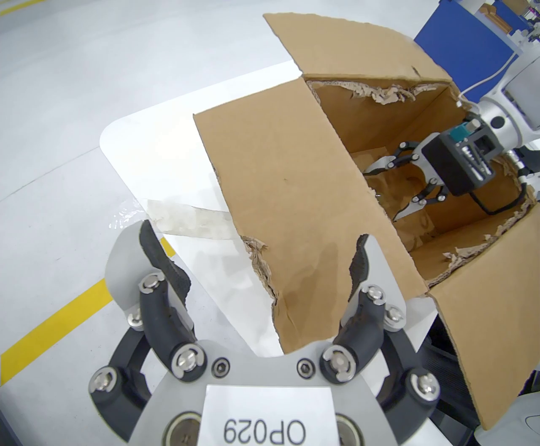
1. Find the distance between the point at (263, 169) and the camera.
Roughly 164 millimeters from the viewpoint.
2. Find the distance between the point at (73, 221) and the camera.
Roughly 283 millimeters from the viewpoint.
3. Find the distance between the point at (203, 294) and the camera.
Roughly 265 millimeters from the viewpoint.
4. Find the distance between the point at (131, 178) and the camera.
Roughly 295 millimeters from the viewpoint.
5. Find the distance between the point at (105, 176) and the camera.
Roughly 312 millimeters from the viewpoint.
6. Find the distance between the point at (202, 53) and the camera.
Roughly 476 millimeters from the viewpoint.
